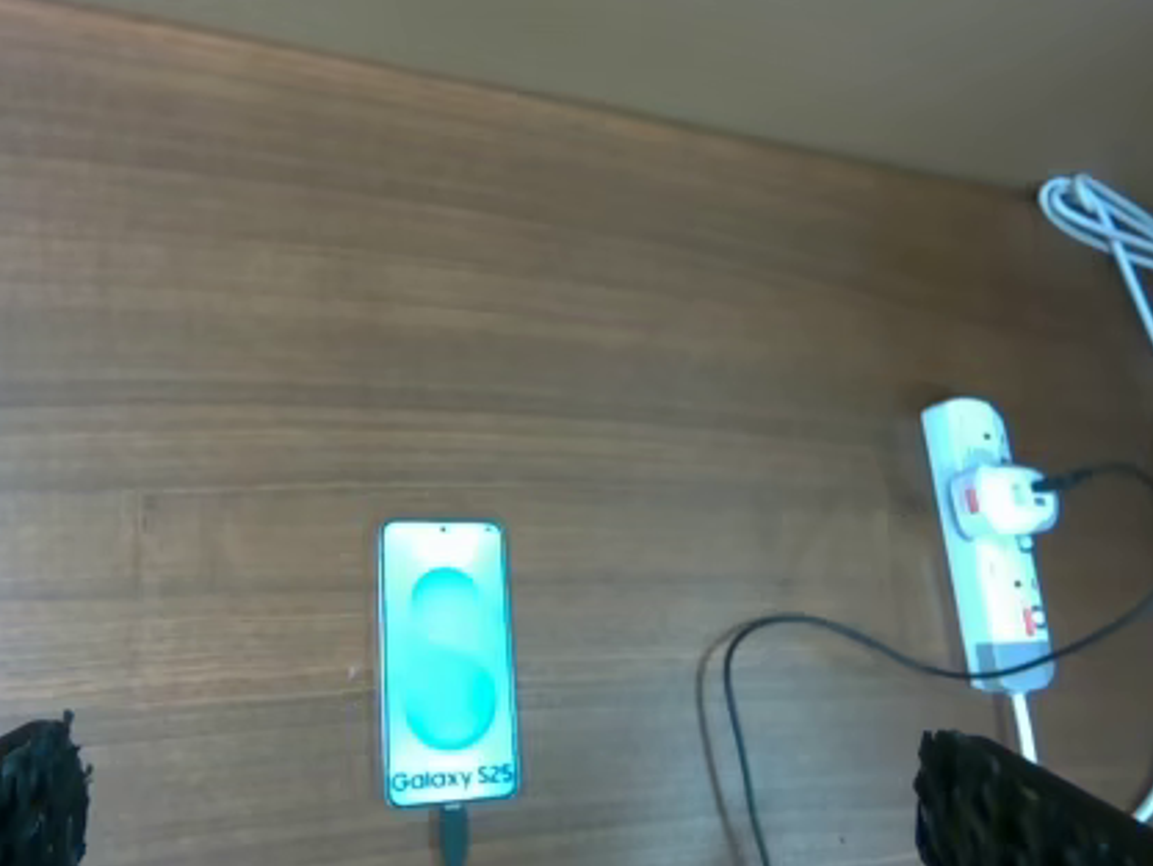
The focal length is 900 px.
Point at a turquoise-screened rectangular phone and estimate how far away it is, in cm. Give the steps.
Location: (452, 762)
Endpoints: (440, 521), (454, 800)
Size in pixels = sqrt((454 - 440)^2 + (800 - 521)^2) = 279 px
Real size: about 14.4 cm
Depth = focal length * real size / size in pixels = 900 * 14.4 / 279 = 46.5 cm
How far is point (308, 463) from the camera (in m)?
0.48
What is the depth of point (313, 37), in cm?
54.6
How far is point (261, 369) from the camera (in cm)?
48.7
